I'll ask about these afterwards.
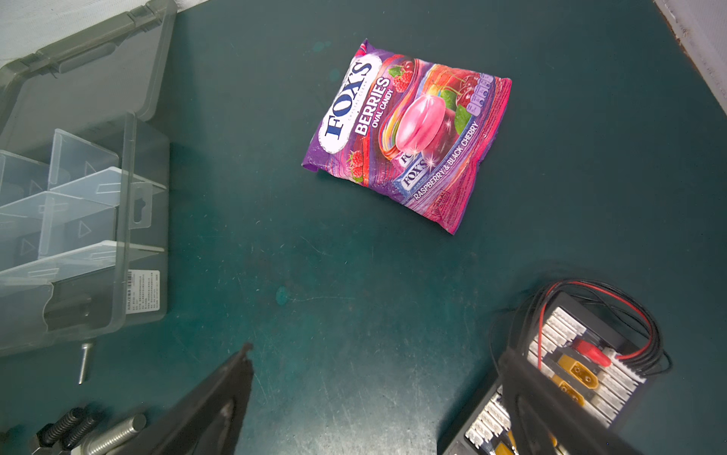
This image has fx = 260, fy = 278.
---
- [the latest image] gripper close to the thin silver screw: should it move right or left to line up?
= left
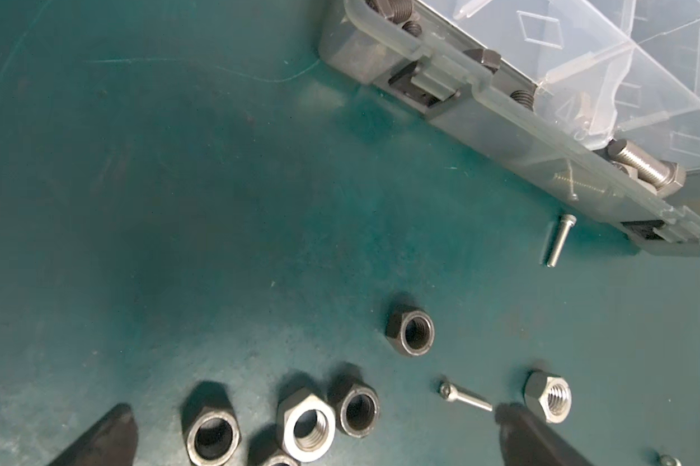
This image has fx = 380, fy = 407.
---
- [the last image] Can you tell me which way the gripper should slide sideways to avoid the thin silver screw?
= left
